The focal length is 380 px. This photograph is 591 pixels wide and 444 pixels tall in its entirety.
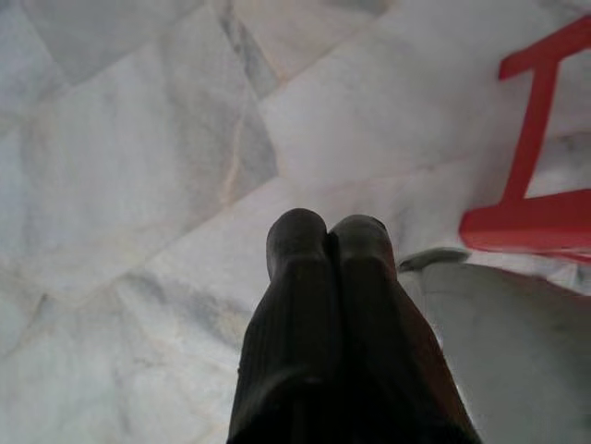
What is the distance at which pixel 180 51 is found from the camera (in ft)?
2.151

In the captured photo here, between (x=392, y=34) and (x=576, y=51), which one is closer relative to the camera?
(x=576, y=51)

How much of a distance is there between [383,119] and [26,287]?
0.703 m

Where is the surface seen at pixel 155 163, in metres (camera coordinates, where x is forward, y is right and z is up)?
(0.659, -0.252, 0.105)

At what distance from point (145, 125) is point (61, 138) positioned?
15.6 centimetres

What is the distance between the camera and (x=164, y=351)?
66.5 cm

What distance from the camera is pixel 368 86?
2.114ft

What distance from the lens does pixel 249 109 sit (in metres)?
0.651

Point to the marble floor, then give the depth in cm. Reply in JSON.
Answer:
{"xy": [120, 166], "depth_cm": 66.2}

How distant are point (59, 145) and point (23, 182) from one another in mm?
94

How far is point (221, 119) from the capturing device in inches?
25.71

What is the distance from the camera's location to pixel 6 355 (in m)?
0.678

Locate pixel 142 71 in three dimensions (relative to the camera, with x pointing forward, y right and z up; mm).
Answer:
(659, -276, 267)

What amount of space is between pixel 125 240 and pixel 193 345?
22.2cm

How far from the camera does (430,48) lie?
0.643m

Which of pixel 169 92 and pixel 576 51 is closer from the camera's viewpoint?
pixel 576 51

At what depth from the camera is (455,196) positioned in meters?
0.639
